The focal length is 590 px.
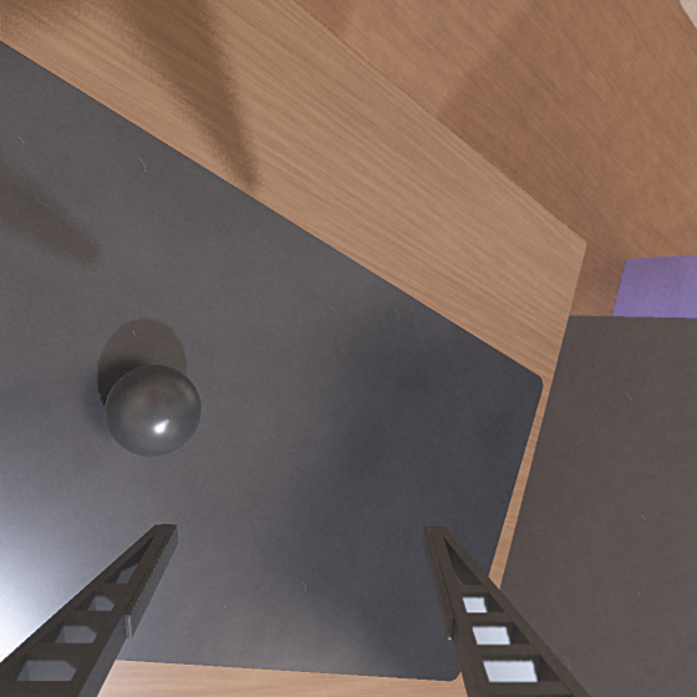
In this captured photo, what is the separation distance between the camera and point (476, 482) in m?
0.413

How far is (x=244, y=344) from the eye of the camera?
0.299 meters

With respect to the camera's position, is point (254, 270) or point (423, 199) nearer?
point (254, 270)

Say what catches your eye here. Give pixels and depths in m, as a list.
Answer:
- ball [153,411]: 0.235 m

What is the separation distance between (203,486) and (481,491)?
8.32 inches

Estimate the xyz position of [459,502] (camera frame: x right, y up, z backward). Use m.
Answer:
(0.077, -0.106, -0.404)

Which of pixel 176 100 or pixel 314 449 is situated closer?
pixel 176 100

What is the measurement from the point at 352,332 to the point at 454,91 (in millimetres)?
1439

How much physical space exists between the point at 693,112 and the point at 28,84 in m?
2.779

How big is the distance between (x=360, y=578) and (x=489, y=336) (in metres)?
0.183

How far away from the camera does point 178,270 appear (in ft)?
0.906

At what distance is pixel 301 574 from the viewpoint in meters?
0.329

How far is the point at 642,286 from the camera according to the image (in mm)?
2057

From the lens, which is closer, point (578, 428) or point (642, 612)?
point (642, 612)

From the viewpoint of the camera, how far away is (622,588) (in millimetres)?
568

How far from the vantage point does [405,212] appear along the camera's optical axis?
358 mm

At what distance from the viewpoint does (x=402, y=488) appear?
37.1 cm

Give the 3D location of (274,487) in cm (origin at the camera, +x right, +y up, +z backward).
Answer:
(-4.0, -7.5, -31.5)
